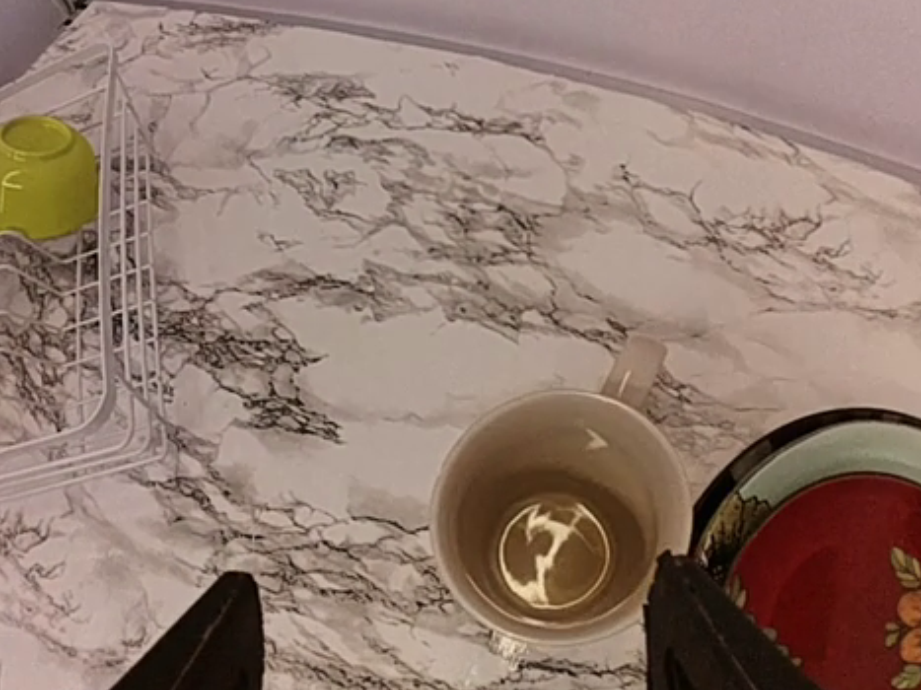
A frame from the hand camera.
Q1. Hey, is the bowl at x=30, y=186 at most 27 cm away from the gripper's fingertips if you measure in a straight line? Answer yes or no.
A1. no

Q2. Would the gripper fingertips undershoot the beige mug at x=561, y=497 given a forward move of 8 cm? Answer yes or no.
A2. yes

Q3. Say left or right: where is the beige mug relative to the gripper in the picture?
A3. right

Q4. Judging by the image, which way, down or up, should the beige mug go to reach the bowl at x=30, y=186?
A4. up

